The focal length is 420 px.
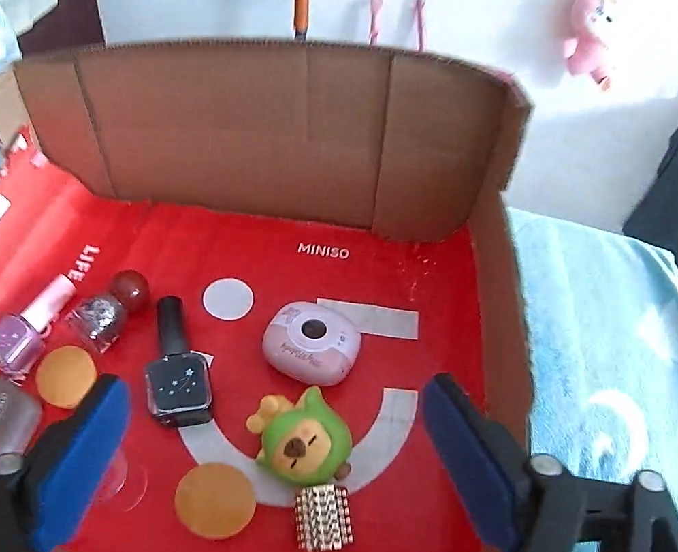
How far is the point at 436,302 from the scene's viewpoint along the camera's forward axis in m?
0.268

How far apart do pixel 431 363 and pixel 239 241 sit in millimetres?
155

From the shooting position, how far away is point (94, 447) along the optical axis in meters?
0.076

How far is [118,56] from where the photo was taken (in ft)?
0.698

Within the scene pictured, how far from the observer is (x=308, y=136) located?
25.1 cm

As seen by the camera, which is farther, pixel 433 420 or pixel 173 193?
pixel 173 193

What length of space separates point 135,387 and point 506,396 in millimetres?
193

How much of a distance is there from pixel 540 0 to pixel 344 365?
103.8 centimetres

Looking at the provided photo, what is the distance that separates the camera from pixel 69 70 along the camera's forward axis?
219 mm

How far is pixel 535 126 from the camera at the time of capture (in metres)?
1.040

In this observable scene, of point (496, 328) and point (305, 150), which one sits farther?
point (305, 150)

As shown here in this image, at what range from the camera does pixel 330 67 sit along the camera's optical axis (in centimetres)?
21.4

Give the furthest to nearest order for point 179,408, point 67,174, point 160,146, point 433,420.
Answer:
point 67,174 → point 160,146 → point 179,408 → point 433,420

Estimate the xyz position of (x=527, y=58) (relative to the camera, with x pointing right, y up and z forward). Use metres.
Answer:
(0.510, 0.547, 0.901)

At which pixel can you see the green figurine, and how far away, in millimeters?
[303,441], 171 millimeters

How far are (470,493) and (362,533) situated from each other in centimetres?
12.3

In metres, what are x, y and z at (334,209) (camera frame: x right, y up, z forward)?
(-0.003, 0.047, 0.292)

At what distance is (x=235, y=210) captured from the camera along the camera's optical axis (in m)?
0.305
